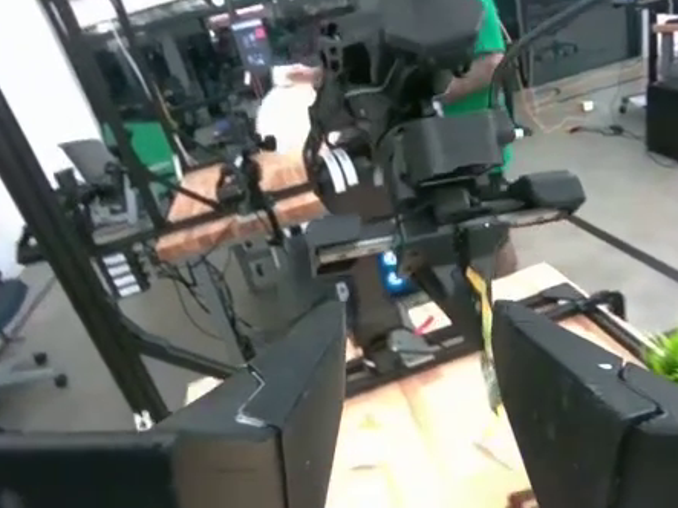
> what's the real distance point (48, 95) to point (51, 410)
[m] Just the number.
2.54
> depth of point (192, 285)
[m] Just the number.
1.98
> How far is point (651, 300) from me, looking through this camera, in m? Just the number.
2.07
